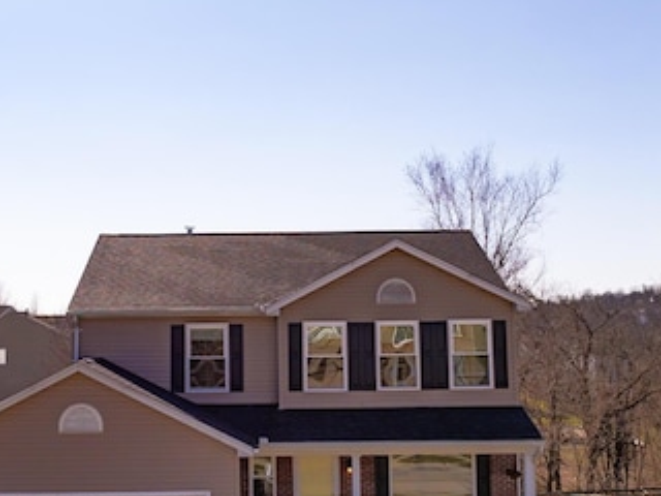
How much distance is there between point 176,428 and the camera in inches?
589

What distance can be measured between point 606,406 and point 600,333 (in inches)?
366

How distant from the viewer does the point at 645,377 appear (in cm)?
3667

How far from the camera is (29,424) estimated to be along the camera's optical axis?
1471cm

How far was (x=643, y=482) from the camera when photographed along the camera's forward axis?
3715cm

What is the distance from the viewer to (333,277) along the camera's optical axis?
1792cm

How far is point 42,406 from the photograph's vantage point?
48.4ft

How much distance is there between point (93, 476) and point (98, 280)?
19.0 ft

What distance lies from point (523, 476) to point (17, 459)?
10043 millimetres

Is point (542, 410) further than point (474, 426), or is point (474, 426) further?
point (542, 410)

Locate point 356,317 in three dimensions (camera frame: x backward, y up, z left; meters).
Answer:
(-18.10, -1.54, -0.53)

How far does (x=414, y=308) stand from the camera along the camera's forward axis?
18.2 meters

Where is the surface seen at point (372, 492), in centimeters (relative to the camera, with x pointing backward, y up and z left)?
(-1721, -514, -85)

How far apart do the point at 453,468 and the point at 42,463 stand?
8434 millimetres

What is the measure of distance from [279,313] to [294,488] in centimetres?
374

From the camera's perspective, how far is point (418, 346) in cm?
1819

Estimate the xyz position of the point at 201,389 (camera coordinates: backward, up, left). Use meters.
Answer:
(-18.17, -3.20, 2.92)

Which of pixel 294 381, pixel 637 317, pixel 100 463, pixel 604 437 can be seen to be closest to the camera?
pixel 100 463

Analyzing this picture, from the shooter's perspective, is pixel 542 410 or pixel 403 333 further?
pixel 542 410

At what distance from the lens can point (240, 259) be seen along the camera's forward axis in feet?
67.8

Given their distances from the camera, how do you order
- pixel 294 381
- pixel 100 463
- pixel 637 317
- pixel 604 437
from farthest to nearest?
pixel 637 317 > pixel 604 437 > pixel 294 381 > pixel 100 463

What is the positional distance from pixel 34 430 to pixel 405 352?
8.03 m

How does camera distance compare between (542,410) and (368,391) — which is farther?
(542,410)
